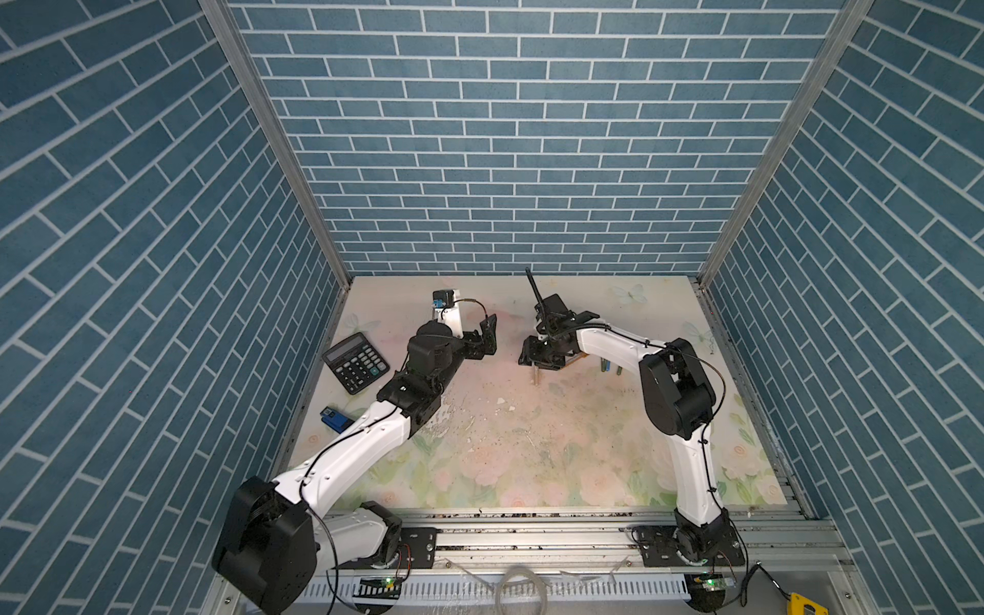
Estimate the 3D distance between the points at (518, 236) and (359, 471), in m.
0.81
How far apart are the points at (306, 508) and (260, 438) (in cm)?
55.8
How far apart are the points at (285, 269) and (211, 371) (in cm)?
32.7
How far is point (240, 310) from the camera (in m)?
0.79
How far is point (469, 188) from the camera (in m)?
1.02
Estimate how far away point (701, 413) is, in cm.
58.9
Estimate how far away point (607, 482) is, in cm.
83.9
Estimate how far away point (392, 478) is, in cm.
84.2
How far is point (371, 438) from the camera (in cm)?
51.0
